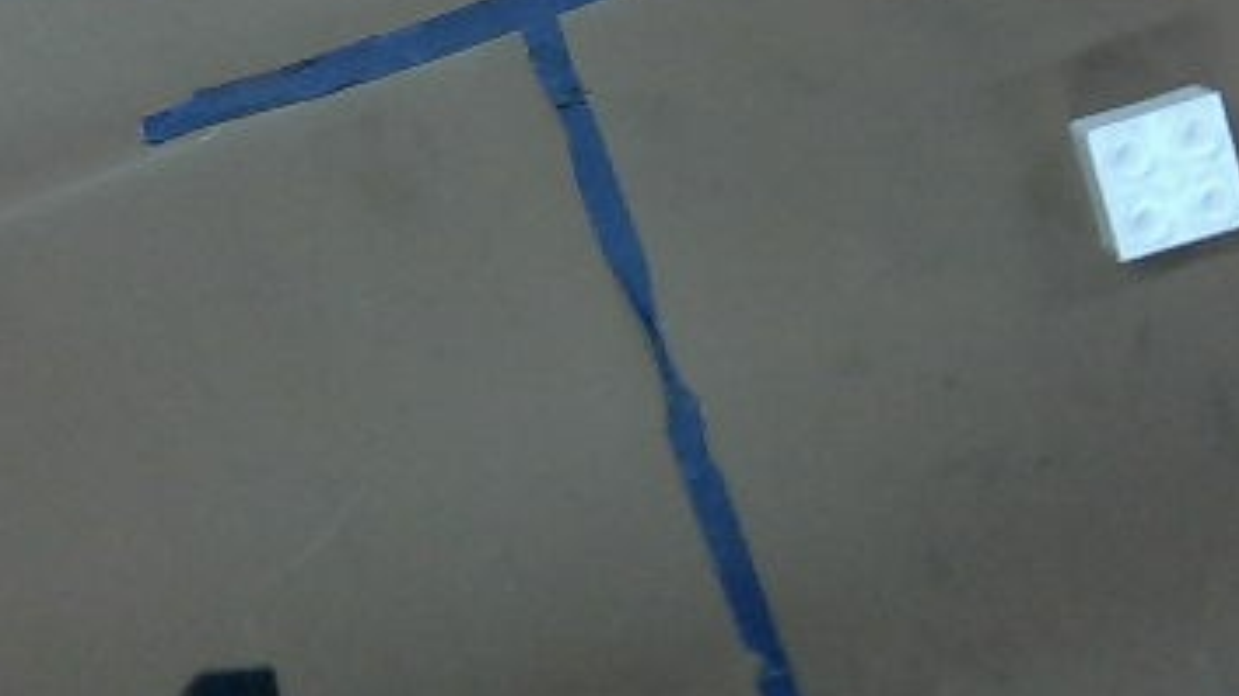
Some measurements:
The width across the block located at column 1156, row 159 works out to 3 cm.
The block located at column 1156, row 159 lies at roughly 37 cm from the camera.
